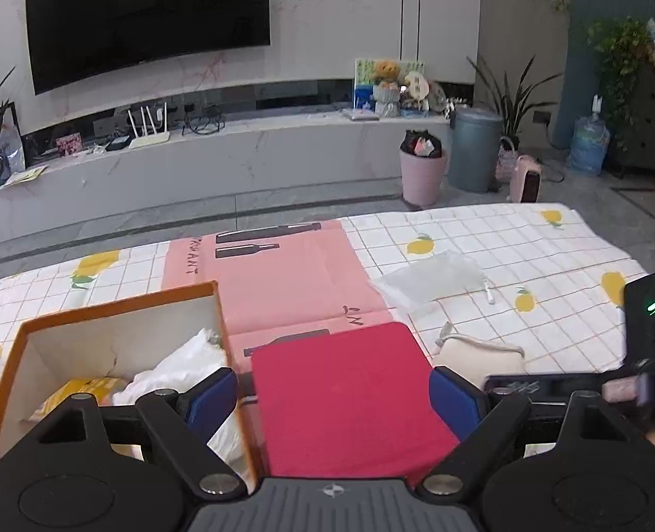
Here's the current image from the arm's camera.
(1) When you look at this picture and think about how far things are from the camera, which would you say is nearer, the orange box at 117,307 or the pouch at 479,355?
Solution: The orange box.
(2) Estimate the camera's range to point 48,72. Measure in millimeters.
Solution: That's 1276 mm.
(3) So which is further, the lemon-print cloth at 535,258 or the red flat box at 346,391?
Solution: The lemon-print cloth, I'd say.
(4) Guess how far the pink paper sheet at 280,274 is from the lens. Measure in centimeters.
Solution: I'd estimate 52.3 cm.
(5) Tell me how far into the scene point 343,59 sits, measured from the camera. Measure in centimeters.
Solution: I'd estimate 172.5 cm.
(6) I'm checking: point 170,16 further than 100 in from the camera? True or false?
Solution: false
